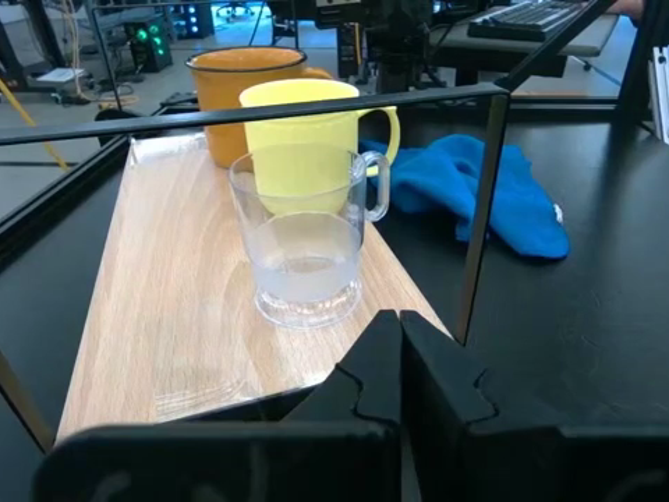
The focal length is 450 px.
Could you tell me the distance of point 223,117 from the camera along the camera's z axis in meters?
0.150

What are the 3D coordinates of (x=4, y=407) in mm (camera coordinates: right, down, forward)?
(-206, 98, 290)

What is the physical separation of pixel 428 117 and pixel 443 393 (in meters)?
0.693

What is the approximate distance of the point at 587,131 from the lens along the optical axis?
626 millimetres

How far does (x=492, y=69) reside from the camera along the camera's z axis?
930 millimetres

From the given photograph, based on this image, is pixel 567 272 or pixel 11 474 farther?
pixel 567 272

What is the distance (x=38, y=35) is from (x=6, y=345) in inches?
168.86

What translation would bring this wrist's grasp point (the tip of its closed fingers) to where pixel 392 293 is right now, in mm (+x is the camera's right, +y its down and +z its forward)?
(22, 7, 182)

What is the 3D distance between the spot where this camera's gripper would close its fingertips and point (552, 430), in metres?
0.072

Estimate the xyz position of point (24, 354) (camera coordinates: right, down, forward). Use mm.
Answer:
(-220, 74, 328)

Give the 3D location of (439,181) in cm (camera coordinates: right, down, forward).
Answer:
(10.1, -6.6, 42.8)

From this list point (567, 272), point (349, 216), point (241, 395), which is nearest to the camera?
point (241, 395)

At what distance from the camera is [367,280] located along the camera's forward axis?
0.304 m

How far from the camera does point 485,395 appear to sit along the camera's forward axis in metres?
0.064

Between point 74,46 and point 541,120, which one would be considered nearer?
point 541,120

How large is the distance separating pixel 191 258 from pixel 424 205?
0.756 feet

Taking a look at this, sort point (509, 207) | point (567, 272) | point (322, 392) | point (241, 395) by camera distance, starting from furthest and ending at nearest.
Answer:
1. point (509, 207)
2. point (567, 272)
3. point (241, 395)
4. point (322, 392)

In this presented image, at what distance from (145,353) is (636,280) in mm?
362

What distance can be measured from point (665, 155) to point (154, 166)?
613mm

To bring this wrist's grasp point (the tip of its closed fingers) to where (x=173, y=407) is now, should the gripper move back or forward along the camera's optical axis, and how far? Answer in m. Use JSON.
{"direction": "forward", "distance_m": 0.119}

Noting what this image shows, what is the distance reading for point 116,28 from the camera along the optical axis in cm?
397.9

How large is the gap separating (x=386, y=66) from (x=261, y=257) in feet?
1.712

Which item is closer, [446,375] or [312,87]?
[446,375]

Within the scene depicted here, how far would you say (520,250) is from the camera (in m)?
0.387

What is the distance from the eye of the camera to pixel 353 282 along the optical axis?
0.964ft

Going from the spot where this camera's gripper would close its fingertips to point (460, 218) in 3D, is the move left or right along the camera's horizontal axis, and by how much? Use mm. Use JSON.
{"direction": "right", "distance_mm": 101}

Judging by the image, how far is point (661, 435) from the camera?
0.109 ft
